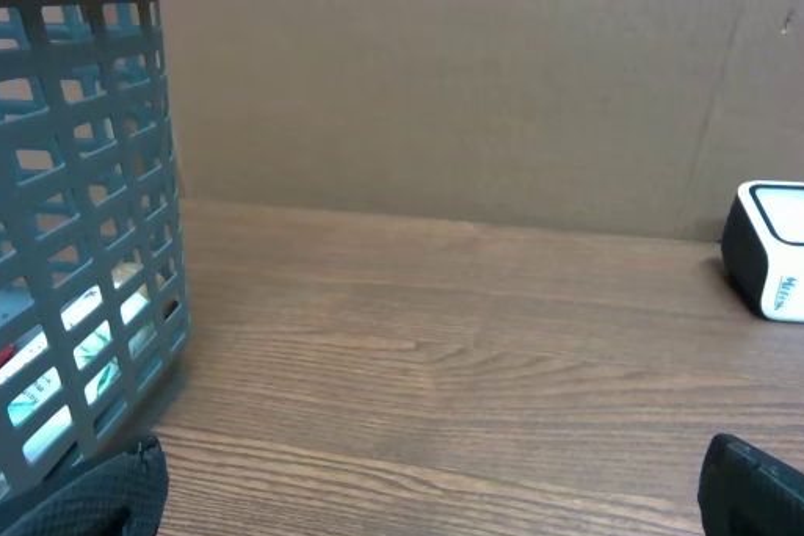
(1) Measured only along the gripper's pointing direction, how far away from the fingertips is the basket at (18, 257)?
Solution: 105 millimetres.
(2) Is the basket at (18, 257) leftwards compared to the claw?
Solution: Yes.
